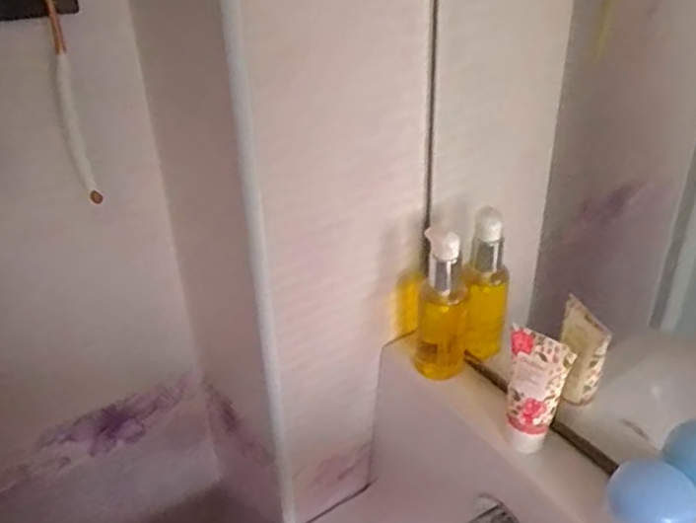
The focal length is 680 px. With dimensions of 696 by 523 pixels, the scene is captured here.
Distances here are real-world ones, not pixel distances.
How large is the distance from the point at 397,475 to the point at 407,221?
0.931 ft

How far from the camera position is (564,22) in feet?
2.046

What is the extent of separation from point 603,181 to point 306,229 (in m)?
0.713

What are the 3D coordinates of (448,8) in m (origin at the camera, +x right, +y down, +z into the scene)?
(0.077, -0.196, 0.523)

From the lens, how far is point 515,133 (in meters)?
0.642

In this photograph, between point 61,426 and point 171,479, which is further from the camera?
point 171,479

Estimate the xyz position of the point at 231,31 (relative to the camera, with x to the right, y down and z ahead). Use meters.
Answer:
(-0.074, -0.146, 0.429)

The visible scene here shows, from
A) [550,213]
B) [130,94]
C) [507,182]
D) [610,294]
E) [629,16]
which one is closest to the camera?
[130,94]

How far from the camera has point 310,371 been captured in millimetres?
629

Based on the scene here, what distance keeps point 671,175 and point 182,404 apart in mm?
900

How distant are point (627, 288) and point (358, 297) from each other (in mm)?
817

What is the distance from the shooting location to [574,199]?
3.234 ft

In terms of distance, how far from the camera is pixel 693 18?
39.99 inches

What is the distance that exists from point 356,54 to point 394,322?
26.7 cm

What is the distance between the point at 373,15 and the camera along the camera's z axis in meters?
0.497

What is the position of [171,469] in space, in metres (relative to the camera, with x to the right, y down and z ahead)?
(-0.218, 0.256, 0.833)

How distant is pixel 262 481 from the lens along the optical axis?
93.5cm

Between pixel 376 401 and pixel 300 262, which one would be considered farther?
pixel 376 401

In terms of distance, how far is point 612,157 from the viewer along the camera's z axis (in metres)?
1.057

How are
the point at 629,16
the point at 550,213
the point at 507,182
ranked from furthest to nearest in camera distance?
the point at 550,213 > the point at 629,16 > the point at 507,182

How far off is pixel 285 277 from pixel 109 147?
0.184 meters

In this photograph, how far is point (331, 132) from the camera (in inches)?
20.22

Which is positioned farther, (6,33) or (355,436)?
(355,436)
